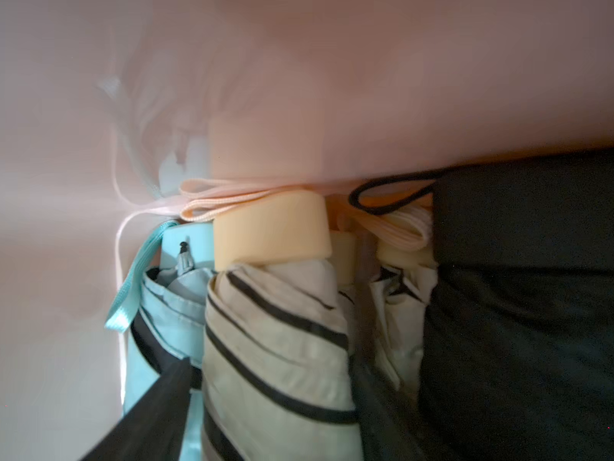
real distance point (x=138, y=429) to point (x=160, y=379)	2 cm
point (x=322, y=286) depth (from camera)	9 cm
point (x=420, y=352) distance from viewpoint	9 cm
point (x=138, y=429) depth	6 cm
